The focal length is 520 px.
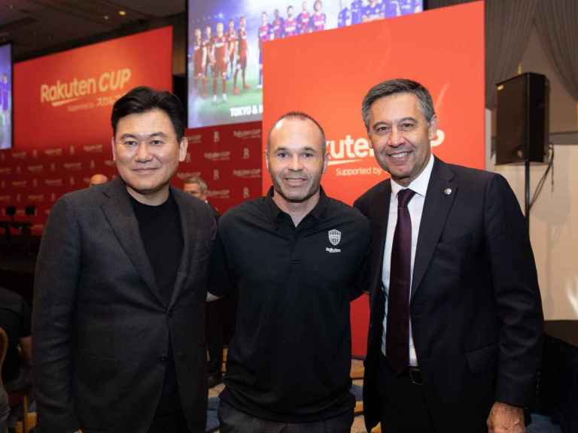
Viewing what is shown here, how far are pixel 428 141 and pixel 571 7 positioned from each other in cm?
700

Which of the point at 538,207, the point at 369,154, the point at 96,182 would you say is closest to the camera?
the point at 369,154

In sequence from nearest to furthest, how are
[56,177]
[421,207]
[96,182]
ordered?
[421,207], [96,182], [56,177]

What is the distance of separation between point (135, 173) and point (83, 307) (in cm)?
44

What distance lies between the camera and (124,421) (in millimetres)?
1560

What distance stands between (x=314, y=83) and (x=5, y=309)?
8.59ft

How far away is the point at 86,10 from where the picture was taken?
406 inches

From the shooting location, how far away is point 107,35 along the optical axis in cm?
1160

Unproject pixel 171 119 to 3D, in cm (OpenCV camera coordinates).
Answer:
(-38, -31, 170)

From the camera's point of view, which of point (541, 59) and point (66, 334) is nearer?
point (66, 334)

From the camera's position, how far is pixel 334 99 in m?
3.94

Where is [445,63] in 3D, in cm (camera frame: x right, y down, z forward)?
(106, -103, 349)

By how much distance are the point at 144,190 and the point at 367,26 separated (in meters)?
2.71

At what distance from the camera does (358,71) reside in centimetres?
383

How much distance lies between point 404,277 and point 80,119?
840 centimetres

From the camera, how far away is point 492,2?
7691 mm

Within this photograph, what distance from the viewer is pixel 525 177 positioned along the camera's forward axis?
4.39 m

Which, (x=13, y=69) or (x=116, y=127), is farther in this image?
(x=13, y=69)

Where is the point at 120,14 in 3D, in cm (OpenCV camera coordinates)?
(-337, -405, 1045)

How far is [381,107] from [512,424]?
1.13 metres

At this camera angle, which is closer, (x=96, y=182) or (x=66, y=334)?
(x=66, y=334)

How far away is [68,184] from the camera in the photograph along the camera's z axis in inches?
362

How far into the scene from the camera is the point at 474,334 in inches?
66.9
